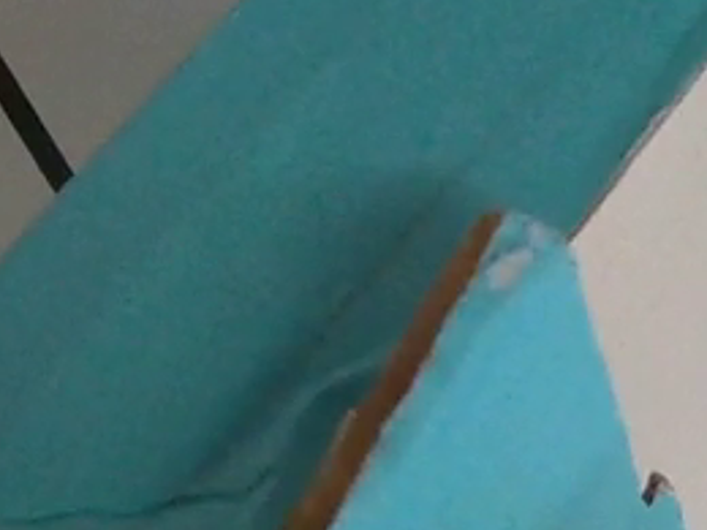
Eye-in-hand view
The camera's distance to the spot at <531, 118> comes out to 7.4 centimetres.
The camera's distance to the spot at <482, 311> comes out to 6.2 centimetres.
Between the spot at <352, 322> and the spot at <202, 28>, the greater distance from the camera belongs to the spot at <202, 28>.
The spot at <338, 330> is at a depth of 6.8 centimetres.
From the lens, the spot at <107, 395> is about 6.5 centimetres away.
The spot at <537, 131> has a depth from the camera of 7.4 centimetres.
